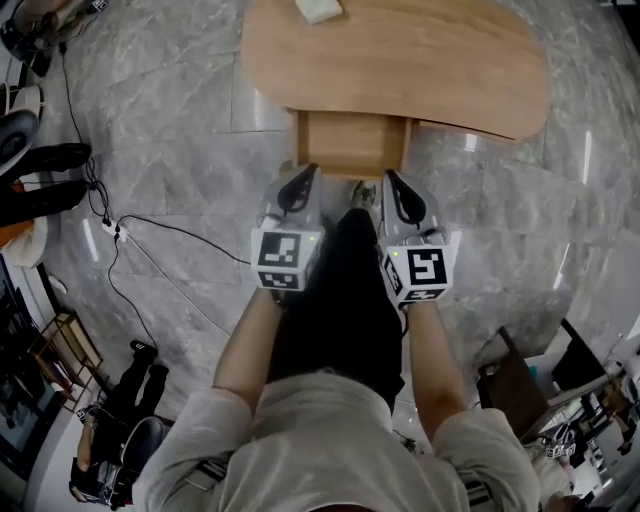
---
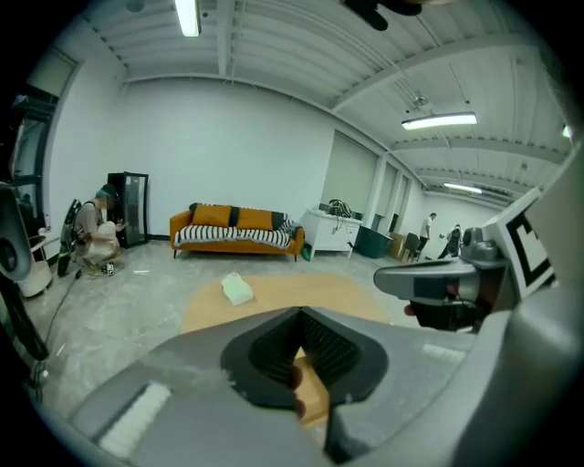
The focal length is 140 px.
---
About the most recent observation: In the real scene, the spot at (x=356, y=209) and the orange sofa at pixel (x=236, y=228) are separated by 2.74 metres, point to point.
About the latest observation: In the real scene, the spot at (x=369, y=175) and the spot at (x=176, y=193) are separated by 3.95 metres, point to point.
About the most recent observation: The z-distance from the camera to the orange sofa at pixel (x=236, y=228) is 1.79 metres.
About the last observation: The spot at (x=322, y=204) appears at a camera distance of 2.74 metres.
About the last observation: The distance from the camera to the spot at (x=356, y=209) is 3.19 metres.
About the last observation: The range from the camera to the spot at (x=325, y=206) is 2.72 metres.
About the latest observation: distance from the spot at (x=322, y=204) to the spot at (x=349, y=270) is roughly 1.39 metres
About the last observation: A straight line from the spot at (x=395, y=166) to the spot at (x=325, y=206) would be 2.60 metres long.
